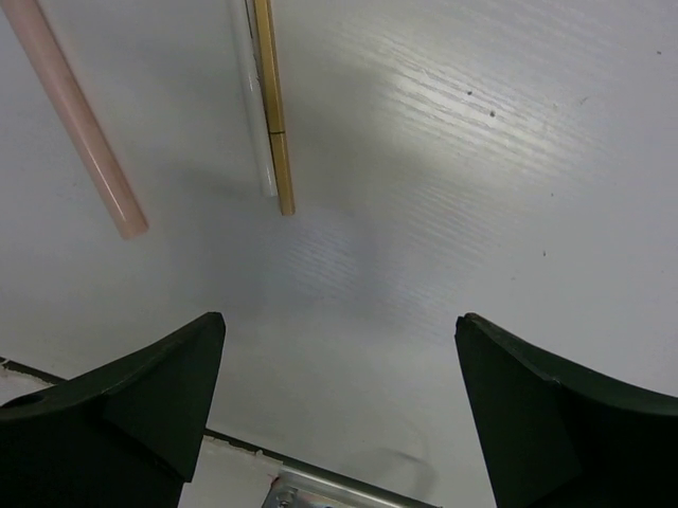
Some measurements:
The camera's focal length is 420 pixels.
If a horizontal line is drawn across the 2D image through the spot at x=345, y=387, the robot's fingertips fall above it.
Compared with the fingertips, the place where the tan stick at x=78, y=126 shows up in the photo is higher.
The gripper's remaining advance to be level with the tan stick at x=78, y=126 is 9.8 cm.
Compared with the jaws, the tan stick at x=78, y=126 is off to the left.
